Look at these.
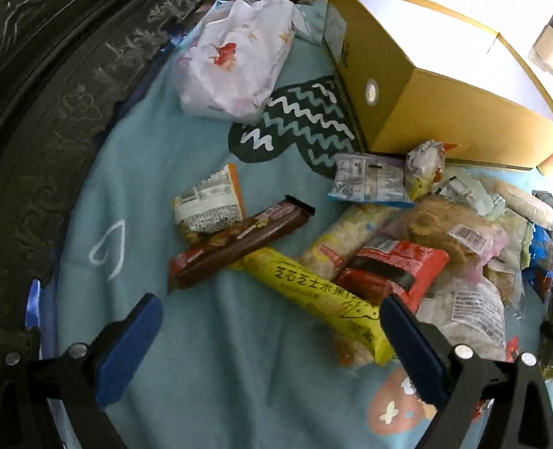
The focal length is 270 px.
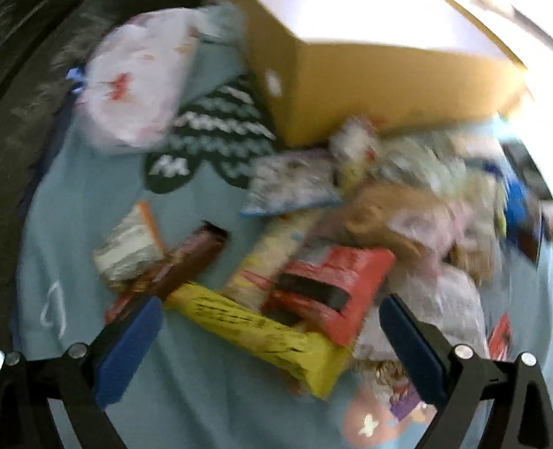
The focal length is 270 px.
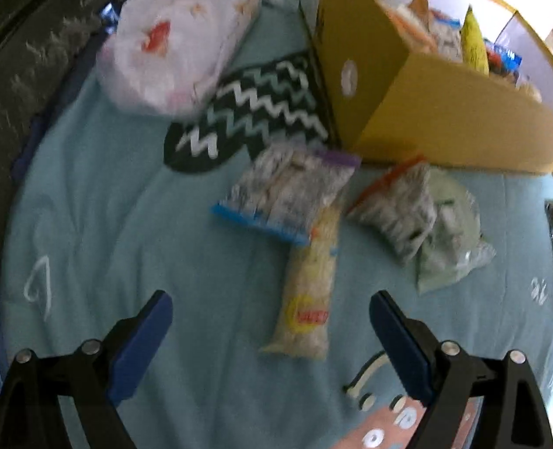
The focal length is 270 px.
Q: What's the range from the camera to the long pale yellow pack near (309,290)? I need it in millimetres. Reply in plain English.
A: Estimated at 157 millimeters.
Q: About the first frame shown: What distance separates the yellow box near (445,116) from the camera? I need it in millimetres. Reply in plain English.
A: Around 191 millimeters.
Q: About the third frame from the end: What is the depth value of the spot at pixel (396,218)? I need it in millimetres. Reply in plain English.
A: Estimated at 209 millimeters.
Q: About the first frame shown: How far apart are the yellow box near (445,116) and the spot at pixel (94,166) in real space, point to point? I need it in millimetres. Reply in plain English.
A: ~321 millimeters
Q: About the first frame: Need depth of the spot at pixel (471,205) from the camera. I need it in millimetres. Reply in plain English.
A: Around 214 millimeters.
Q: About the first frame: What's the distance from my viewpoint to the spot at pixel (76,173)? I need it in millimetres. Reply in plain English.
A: Its depth is about 179 millimeters.
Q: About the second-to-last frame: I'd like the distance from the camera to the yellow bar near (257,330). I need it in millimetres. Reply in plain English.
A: Depth: 147 millimeters.
